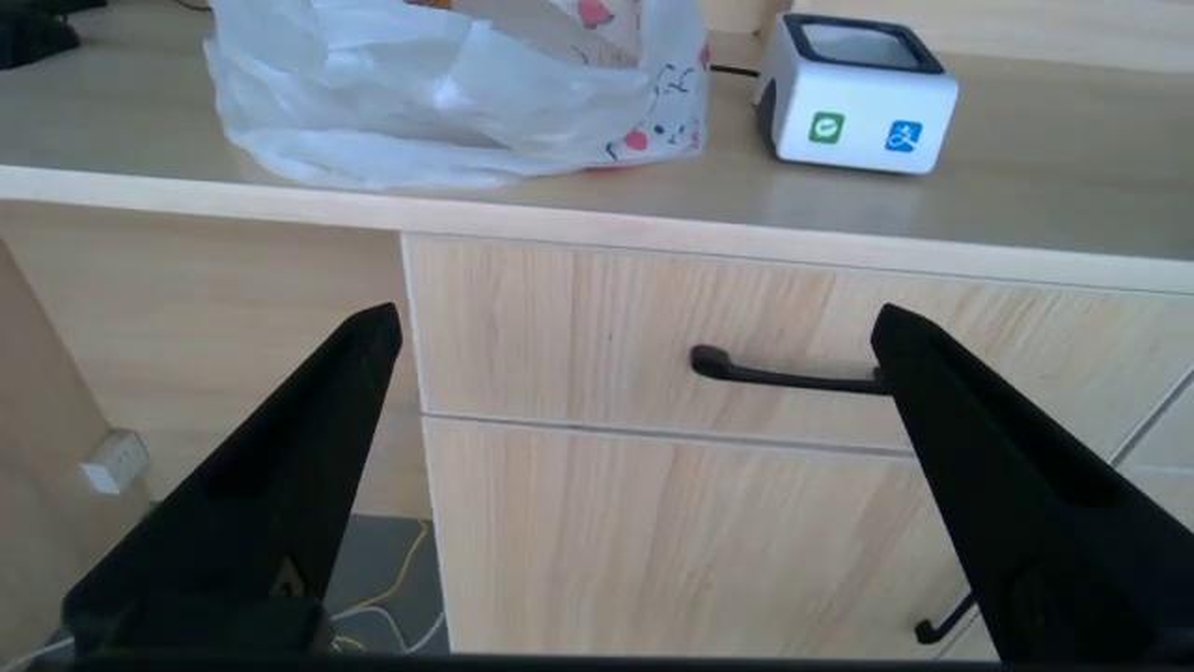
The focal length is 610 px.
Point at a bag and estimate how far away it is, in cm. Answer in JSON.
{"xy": [448, 84], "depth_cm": 22.9}
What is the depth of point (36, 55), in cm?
42.3
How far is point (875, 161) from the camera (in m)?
0.360
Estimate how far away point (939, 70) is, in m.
0.346
